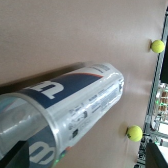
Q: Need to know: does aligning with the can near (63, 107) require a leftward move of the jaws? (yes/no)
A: Yes.
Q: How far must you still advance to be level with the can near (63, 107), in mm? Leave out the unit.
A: 9
